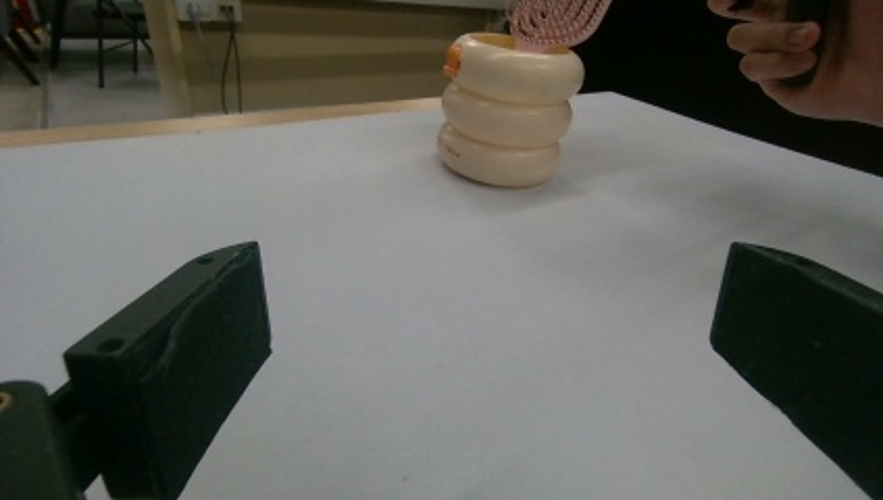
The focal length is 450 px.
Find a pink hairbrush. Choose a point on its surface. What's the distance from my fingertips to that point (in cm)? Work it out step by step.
Where the fingertips would meet: pixel (481, 258), depth ≈ 11.2 cm
Pink hairbrush: pixel (550, 23), depth ≈ 31.0 cm
Ahead = object depth − fingertip depth = 31.0 − 11.2 = 19.8 cm
Right of the fingertips ≈ 6.5 cm
Down from the fingertips ≈ -15.8 cm
Distance = √(ahead² + right² + down²) = √(19.8² + 6.5² + (-15.8)²) = 26.2 cm
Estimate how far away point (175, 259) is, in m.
0.24
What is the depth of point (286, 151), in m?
0.37
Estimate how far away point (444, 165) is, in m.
0.38
